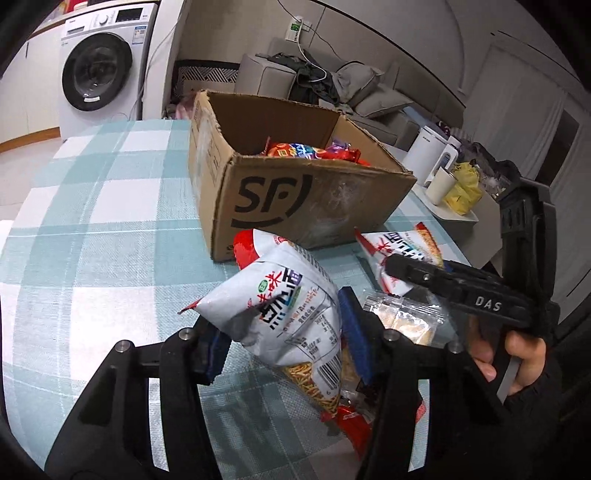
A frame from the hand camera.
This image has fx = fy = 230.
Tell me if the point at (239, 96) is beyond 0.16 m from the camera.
yes
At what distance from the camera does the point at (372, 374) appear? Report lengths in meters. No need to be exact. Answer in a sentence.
I'd estimate 0.06 m.
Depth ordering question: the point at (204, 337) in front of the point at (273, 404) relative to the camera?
yes
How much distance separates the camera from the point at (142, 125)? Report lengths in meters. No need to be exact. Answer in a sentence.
The depth is 0.39 m.
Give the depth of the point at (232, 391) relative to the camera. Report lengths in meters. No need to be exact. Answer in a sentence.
The camera is 0.14 m from the point at (232, 391).
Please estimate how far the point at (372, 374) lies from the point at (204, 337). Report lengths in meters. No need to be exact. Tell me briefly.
0.06 m
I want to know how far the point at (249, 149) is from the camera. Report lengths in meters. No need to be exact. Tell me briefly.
Roughly 0.34 m from the viewpoint.
